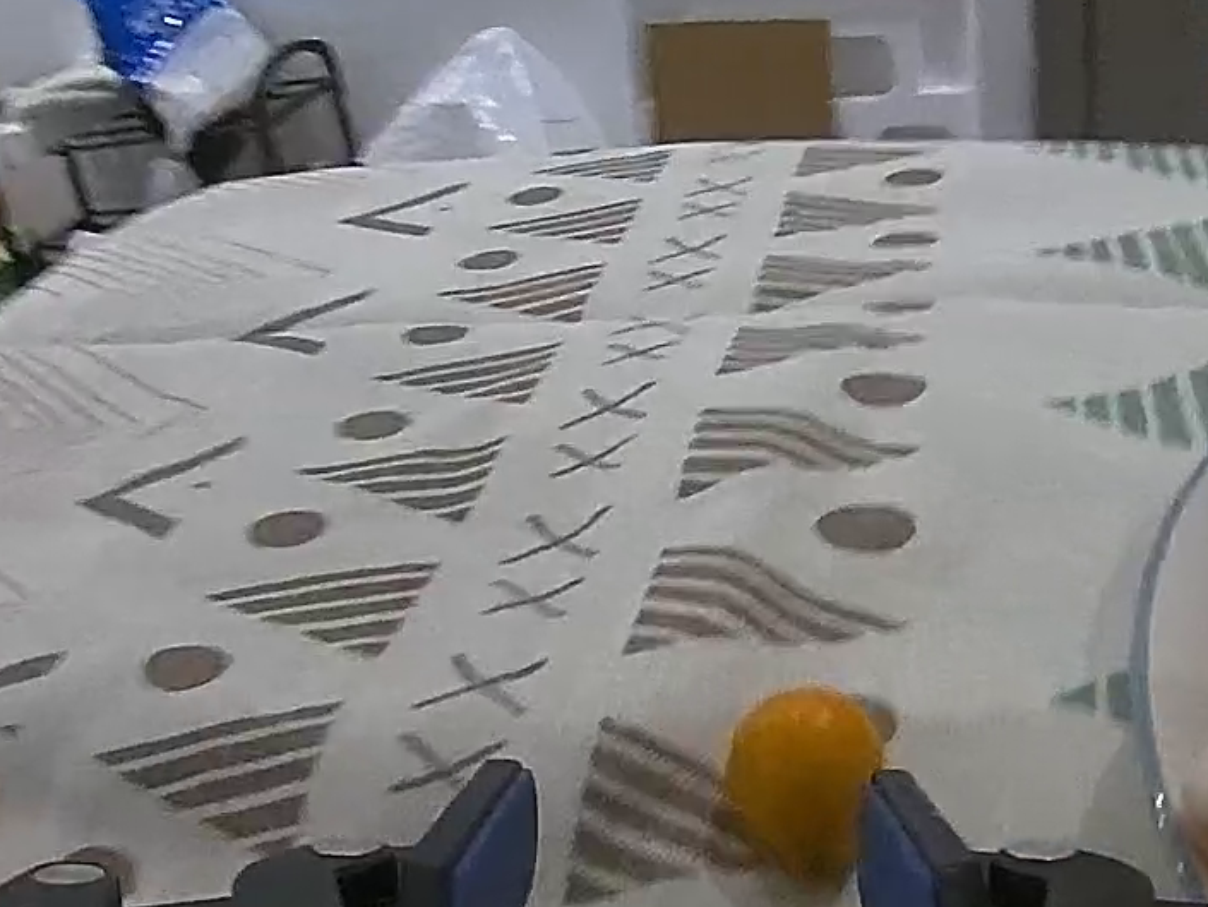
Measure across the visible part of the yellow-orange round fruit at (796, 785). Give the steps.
Actual size ~ 2.7 cm
Edges: (775, 862), (824, 687)
Apparent size = sqrt((824 - 775)**2 + (862 - 687)**2) = 182 px
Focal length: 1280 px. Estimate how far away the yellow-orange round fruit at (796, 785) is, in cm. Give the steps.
Distance = focal length * actual size / apparent size = 1280 * 2.7 / 182 = 19.0 cm
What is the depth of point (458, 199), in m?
0.44
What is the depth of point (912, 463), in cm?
25.8
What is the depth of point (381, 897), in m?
0.09
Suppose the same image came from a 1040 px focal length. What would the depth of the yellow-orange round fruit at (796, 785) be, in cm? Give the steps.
Distance = focal length * actual size / apparent size = 1040 * 2.7 / 182 = 15.4 cm
